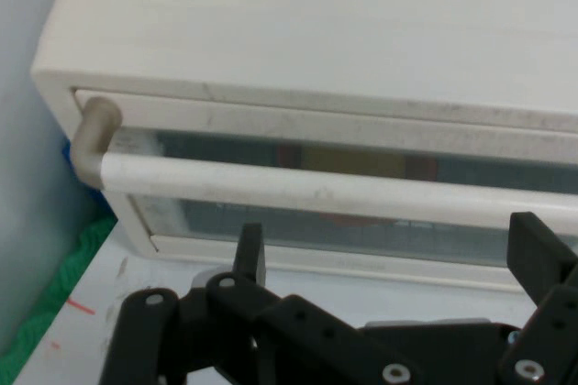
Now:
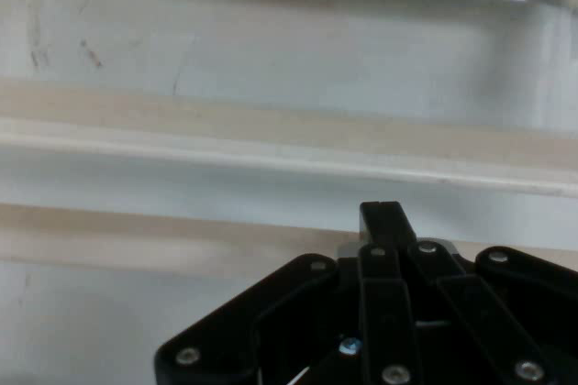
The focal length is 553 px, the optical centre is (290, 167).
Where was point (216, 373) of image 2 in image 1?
on the gripper
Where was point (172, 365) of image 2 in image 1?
on the gripper
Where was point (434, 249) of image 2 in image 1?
on the gripper
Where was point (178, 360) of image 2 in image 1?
on the gripper
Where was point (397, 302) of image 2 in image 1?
on the gripper
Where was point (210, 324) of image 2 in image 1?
on the gripper
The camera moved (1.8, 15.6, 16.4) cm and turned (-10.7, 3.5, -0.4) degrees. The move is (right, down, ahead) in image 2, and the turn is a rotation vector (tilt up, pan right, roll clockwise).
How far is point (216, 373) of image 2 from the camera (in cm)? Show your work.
In image 1: it moves with the camera, so can't triangulate
Estimated depth ≈ 10.1 cm
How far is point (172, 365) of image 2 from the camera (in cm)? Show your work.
In image 1: it moves with the camera, so can't triangulate
Estimated depth ≈ 10.5 cm
